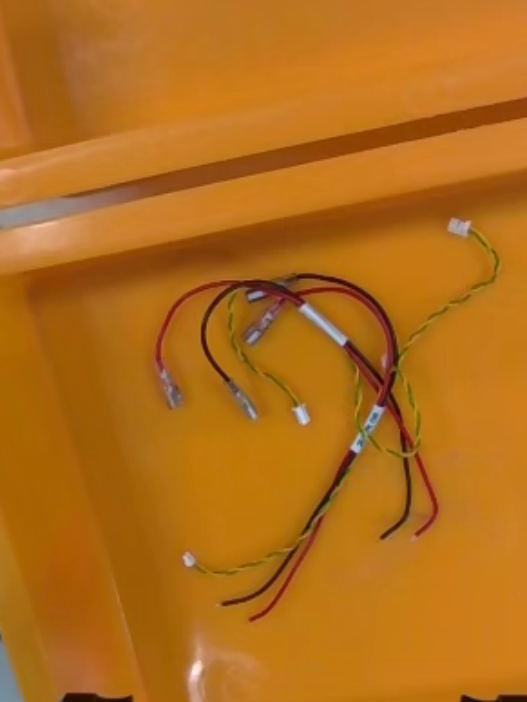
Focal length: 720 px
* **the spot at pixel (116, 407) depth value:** 32 cm.
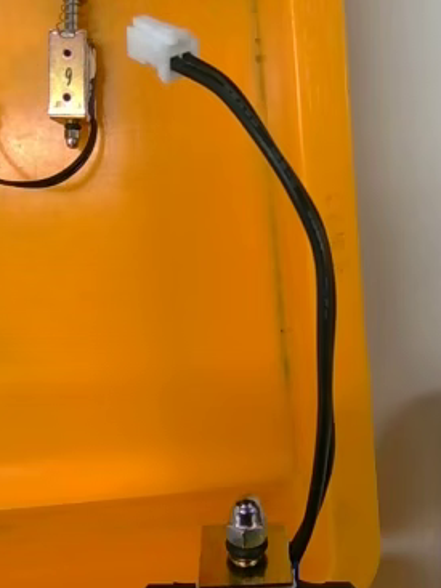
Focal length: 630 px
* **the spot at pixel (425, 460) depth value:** 27 cm.
